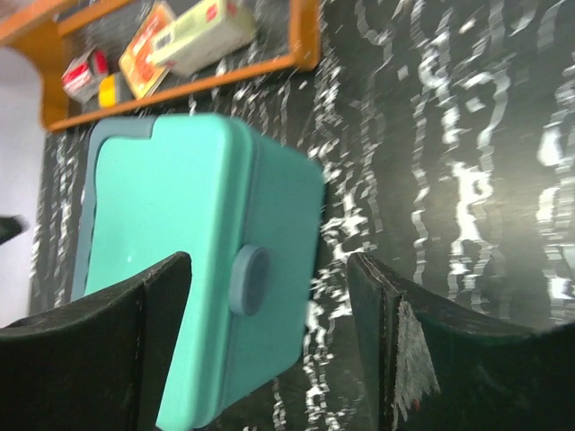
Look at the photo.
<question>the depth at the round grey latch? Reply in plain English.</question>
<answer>The camera is 22.7 cm from the round grey latch.</answer>
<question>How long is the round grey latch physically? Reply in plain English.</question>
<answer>around 4.5 cm</answer>
